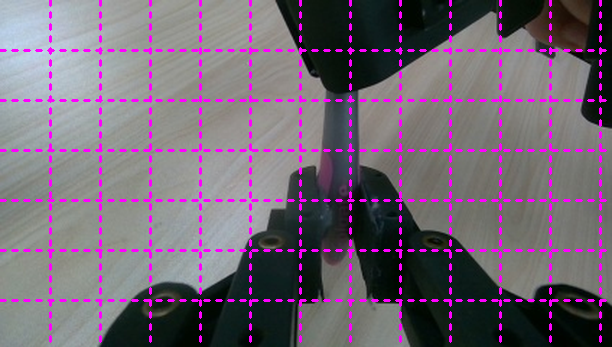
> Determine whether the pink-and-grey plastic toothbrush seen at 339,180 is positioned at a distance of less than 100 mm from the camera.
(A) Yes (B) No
A
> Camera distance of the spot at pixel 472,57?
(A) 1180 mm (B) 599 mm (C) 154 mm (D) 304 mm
D
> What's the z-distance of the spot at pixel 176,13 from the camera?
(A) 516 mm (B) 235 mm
B
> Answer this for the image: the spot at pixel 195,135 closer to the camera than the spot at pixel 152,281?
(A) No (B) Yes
A
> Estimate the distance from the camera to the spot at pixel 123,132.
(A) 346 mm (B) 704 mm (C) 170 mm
C
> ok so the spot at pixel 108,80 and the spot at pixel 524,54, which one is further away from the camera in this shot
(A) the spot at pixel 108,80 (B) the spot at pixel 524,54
B
